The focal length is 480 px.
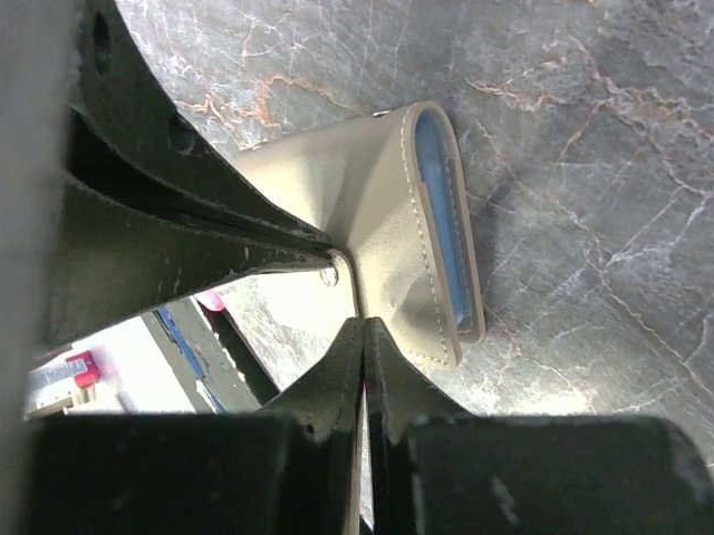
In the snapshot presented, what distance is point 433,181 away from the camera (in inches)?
5.27

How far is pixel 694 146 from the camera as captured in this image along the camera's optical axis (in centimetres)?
9.4

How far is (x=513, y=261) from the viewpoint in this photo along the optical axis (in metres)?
0.13

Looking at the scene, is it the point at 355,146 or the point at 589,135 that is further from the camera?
the point at 355,146

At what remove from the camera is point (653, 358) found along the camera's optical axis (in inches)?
4.46

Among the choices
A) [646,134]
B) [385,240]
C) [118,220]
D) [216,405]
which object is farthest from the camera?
[216,405]

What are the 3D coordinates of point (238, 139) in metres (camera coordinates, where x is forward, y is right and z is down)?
(0.223, -0.054, -0.059)

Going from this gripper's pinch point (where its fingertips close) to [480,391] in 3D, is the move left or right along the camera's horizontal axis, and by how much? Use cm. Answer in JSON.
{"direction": "right", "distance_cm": 3.8}

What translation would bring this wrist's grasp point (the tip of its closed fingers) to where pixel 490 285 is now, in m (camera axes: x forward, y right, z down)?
(-0.006, 0.037, -0.012)

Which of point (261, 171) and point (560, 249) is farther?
point (261, 171)

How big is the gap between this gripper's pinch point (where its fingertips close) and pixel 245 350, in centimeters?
17.5

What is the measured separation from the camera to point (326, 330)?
0.18 meters

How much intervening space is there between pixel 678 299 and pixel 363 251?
0.09 m

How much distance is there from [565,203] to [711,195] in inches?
1.21

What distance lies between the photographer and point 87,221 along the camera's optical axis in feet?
0.21

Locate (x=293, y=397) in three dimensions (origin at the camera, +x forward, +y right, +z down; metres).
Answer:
(0.085, -0.011, 0.023)

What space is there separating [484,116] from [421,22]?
0.03 m

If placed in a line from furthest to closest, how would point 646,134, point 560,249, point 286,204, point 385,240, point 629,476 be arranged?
point 286,204 > point 385,240 > point 560,249 > point 646,134 > point 629,476

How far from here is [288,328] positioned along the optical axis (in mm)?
245

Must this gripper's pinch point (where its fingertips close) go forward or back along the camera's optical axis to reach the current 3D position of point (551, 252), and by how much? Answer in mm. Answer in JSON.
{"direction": "back", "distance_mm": 25}

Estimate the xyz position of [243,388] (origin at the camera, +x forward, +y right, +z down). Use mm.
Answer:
(316, -74, 79)

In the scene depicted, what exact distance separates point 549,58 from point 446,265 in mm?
58

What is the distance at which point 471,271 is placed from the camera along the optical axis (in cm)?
14.1

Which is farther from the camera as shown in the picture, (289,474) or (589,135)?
(589,135)

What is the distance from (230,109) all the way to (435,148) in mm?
124

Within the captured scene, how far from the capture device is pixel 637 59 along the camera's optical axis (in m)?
0.10

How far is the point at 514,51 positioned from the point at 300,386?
0.303ft
